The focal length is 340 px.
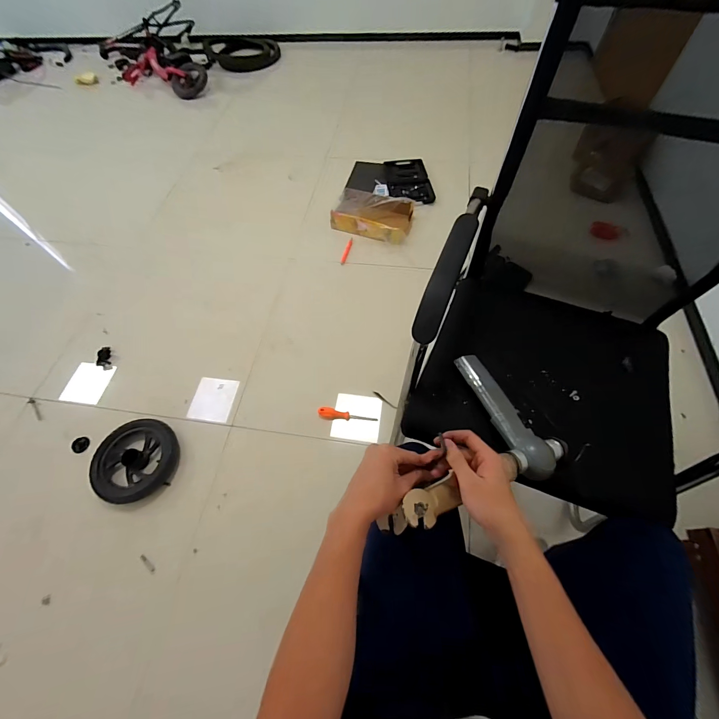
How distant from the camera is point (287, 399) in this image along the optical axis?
3.839 feet

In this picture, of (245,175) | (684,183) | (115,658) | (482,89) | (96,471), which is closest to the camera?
(115,658)

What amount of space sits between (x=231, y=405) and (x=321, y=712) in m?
1.010

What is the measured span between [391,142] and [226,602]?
2204 mm

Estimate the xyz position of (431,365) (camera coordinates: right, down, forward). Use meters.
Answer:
(0.156, 0.013, 0.743)

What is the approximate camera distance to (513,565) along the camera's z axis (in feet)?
1.189

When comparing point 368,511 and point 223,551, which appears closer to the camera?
point 368,511

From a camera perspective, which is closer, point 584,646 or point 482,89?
point 584,646

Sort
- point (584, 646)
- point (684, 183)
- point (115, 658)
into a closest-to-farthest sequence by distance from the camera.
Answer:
point (584, 646) < point (115, 658) < point (684, 183)

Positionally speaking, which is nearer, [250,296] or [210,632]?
[210,632]

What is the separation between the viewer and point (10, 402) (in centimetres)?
125.7

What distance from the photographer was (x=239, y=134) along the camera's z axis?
2.003m

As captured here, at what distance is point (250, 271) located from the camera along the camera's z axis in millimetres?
1588

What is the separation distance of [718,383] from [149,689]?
185.8cm

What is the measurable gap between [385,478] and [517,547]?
0.158 m

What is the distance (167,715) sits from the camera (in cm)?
82.0

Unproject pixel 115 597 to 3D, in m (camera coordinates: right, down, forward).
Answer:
(-0.679, 0.662, 0.950)

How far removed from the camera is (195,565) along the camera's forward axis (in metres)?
0.979

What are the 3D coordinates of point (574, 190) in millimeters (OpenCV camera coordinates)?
(1004, -787, 1591)

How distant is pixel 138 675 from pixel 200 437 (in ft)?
1.973

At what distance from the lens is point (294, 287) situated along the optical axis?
1.483 meters

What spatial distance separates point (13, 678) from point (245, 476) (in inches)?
27.87

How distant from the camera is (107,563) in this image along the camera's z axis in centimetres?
98.1
